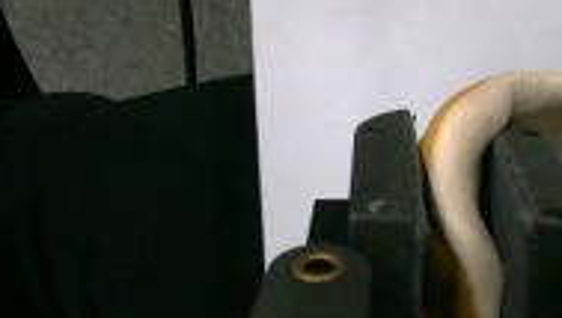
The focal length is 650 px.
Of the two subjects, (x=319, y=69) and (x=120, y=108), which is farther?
(x=120, y=108)

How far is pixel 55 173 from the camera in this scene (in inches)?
13.92

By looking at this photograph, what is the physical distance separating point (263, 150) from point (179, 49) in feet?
3.081

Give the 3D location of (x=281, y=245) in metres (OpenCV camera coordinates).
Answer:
(0.001, 0.031, 0.238)

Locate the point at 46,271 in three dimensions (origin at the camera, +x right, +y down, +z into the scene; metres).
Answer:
(-0.111, 0.054, 0.337)

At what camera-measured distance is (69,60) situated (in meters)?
1.206

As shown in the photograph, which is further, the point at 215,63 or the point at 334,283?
the point at 215,63

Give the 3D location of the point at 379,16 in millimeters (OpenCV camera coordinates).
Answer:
(43, -63, 277)

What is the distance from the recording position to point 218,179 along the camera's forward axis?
1.143 ft

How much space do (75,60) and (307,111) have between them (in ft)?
3.351

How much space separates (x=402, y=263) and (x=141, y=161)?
294 millimetres

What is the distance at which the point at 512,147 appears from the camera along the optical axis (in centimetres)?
8.7

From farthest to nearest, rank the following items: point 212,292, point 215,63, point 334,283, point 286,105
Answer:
1. point 215,63
2. point 212,292
3. point 286,105
4. point 334,283

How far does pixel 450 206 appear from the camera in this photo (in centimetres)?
8.4

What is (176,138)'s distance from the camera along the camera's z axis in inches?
14.26

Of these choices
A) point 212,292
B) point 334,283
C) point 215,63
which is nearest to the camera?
point 334,283

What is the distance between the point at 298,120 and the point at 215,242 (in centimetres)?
10.3

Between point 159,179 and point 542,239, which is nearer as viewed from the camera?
point 542,239

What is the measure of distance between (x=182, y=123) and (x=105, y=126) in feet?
0.132

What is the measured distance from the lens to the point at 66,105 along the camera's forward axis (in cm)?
37.6

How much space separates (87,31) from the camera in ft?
4.026

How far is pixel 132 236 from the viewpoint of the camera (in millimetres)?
340

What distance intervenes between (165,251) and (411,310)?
274mm
